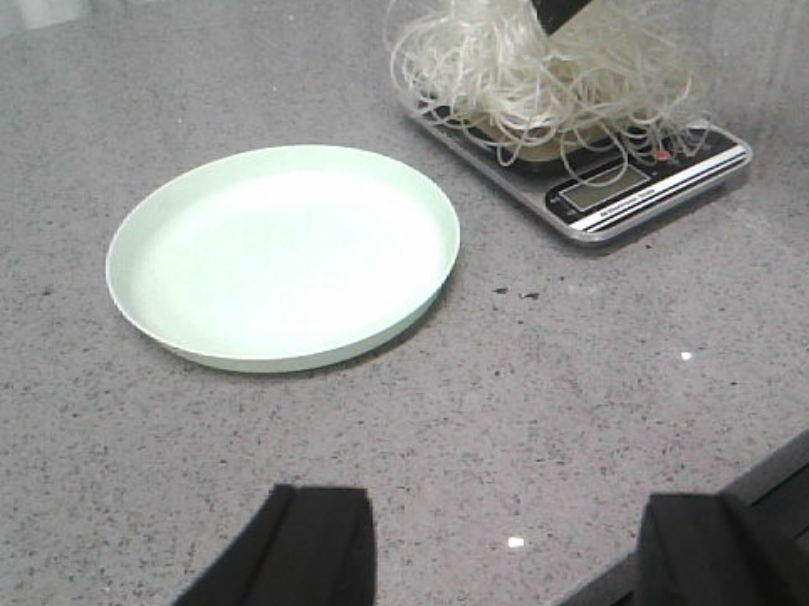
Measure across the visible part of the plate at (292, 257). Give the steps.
True size ≈ 17.8 cm
Edge pixels: (108, 259), (454, 259)
Apparent size = 454 - 108 = 346 px
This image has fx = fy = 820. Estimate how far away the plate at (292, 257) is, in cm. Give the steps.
Distance = focal length * true size / apparent size = 820 * 17.8 / 346 = 42.2 cm
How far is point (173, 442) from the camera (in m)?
0.370
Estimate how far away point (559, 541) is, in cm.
33.7
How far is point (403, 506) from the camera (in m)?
0.348
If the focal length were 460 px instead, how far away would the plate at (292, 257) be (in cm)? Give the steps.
Distance = focal length * true size / apparent size = 460 * 17.8 / 346 = 23.7 cm
